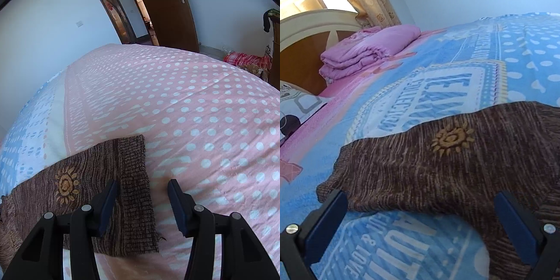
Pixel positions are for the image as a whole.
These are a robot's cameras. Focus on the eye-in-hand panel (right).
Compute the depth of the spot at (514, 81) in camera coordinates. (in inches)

Approximately 10.2 in

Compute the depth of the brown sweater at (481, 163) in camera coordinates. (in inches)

Approximately 6.5 in

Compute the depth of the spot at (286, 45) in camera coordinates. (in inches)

Approximately 25.8 in

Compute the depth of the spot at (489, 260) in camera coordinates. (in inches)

Approximately 4.0 in

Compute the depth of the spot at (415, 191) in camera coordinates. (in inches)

Approximately 6.4 in

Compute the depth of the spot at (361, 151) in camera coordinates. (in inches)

Approximately 10.1 in

